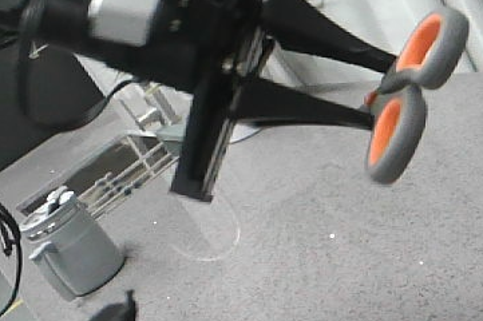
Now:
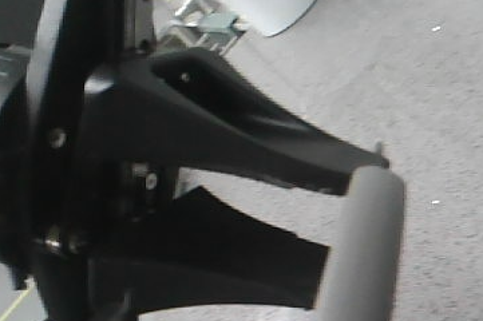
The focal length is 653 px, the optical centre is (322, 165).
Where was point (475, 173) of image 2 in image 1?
[409, 241]
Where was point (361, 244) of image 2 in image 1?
moved
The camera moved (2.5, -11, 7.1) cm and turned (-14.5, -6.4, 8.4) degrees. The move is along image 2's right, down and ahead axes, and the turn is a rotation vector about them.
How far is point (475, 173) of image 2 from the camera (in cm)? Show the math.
In image 1: (409, 241)
Lens distortion: small
Without the rotation = (409, 241) rotated by (14.5, 6.4, -8.4) degrees = (484, 56)
Parallax in y = 56 - 173 = -117 px
Pixels from centre = 56 - 165 = -109 px
Depth = (focal length * move down - pixels from centre * move ahead) / parallax = (653 * (-11) - (-109) * 7.1) / (-117) = (-7183 - (-773.9)) / (-117) = -6409.1 / (-117) = 54.8 cm
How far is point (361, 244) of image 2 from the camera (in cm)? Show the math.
In image 1: it moved, so can't triangulate
Estimated depth ≈ 9.3 cm
